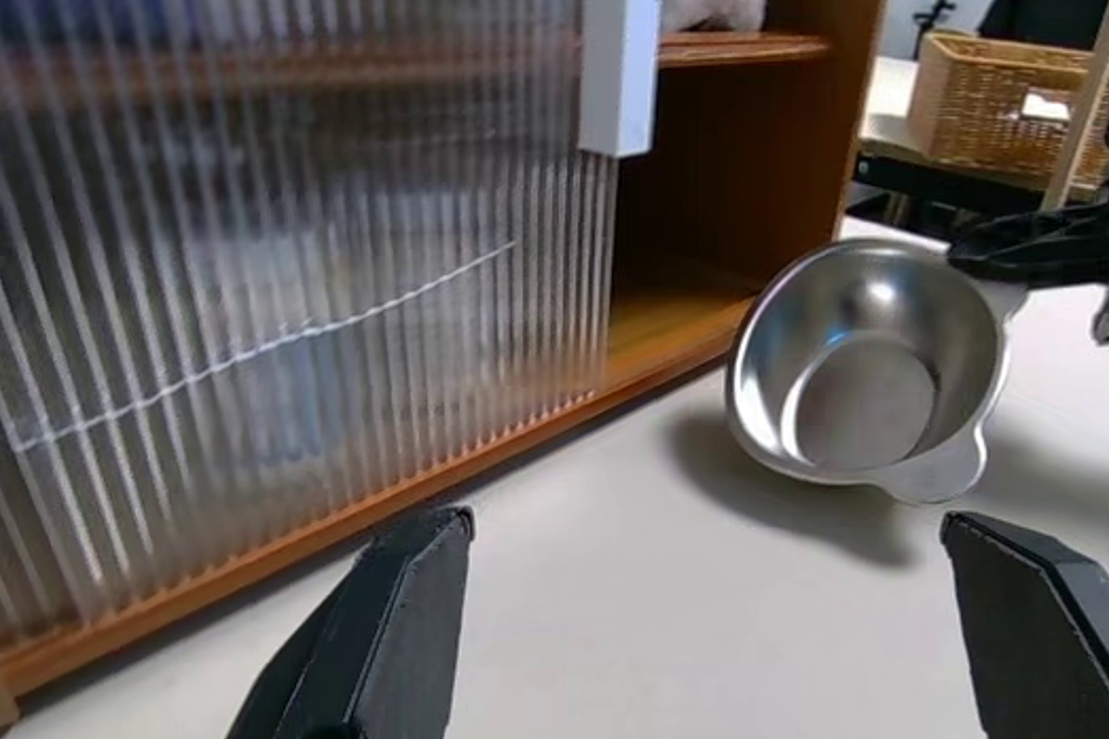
line length the wicker basket @ (974, 121) to the steel bowl @ (870, 356) (centimetres): 82.2
closer one (the steel bowl, the wicker basket): steel bowl
width across the steel bowl (centimetres): 12.3
